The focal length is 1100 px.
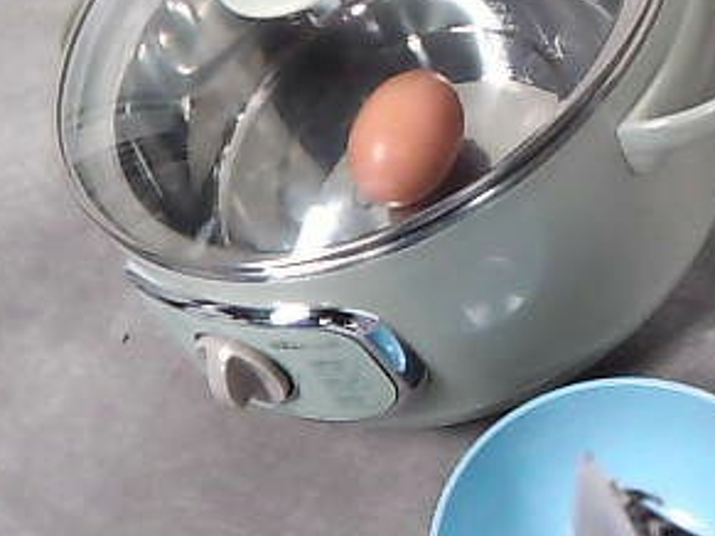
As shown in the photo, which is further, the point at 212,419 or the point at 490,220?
the point at 212,419

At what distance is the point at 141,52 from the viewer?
452mm

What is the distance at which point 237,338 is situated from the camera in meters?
0.37

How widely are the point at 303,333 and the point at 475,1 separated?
18.6cm

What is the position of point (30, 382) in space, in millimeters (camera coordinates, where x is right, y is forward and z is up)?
(-166, 552, -58)

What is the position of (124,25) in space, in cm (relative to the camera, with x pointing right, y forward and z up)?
(-9.6, 45.3, 10.0)

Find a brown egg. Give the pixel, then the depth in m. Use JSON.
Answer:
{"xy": [406, 136], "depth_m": 0.422}

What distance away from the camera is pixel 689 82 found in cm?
34.5

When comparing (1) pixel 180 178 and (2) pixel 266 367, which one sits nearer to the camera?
(2) pixel 266 367

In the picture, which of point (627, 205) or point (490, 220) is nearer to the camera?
point (490, 220)

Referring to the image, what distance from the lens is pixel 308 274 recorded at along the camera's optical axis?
0.34 meters

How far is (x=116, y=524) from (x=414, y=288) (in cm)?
21.7

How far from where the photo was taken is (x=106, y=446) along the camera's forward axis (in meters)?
0.51

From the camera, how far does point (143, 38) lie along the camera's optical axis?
0.45 meters

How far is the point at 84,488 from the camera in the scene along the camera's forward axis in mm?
503

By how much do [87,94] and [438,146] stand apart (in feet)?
0.46

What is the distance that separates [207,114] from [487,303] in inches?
6.67

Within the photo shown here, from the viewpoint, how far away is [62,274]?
0.58 m
